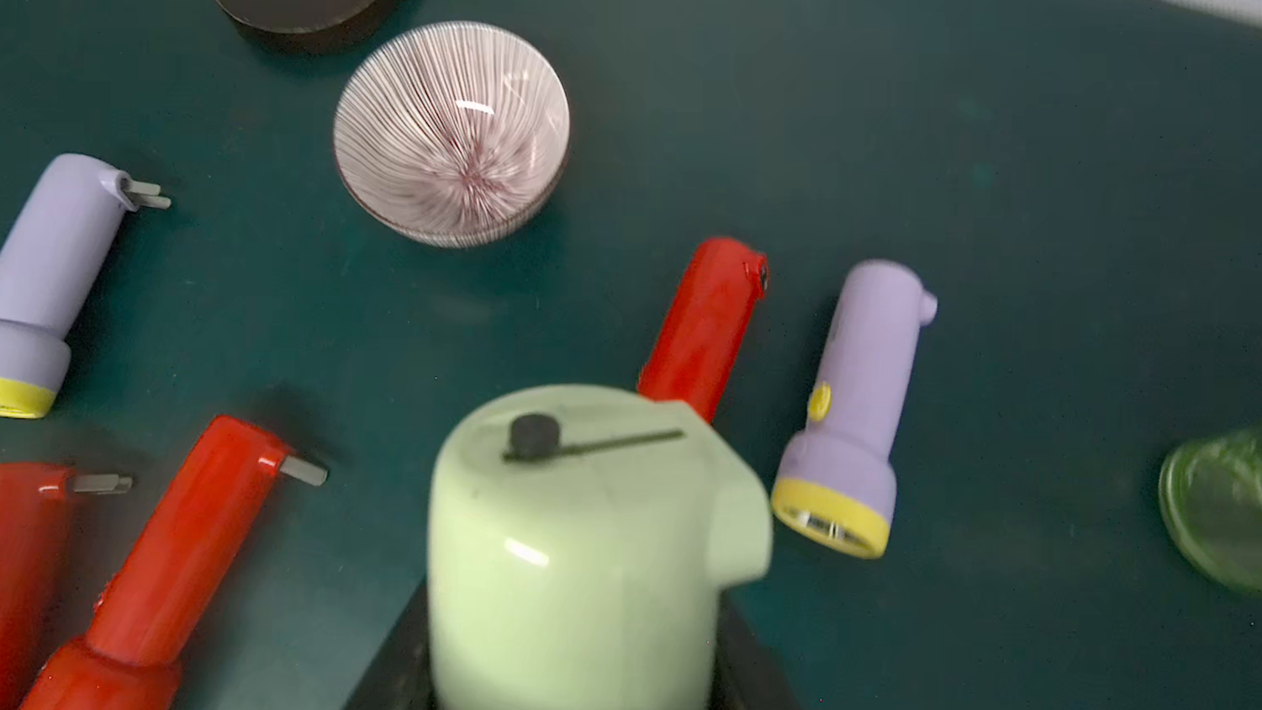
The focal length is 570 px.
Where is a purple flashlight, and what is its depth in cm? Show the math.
Pixel: (854, 396)
Opposite edges: (822, 543), (898, 263)
Apparent span = √((898 − 822)² + (543 − 263)²) = 290 px
True span ≈ 12.9 cm
Depth = focal length × true span / apparent span = 570 × 12.9 / 290 = 25.4 cm
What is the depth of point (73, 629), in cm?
24.7
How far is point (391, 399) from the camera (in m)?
0.284
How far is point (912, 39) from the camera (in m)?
0.373
